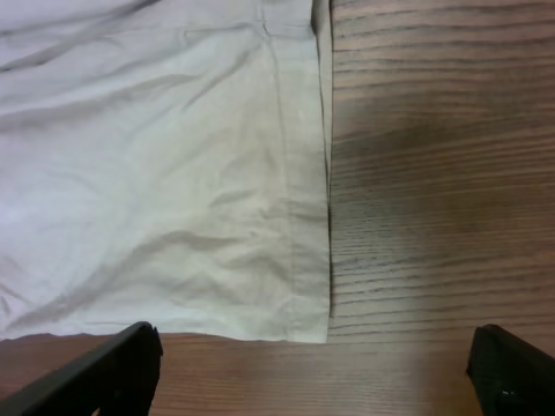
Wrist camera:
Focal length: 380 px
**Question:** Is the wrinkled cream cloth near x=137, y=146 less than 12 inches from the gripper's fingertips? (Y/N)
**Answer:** Y.

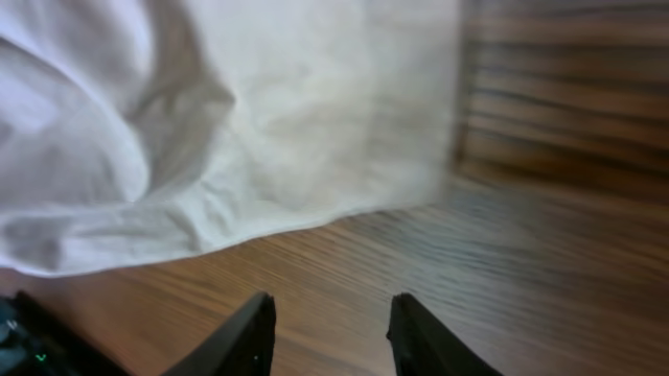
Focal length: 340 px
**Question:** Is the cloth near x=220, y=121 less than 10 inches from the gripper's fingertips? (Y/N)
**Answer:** Y.

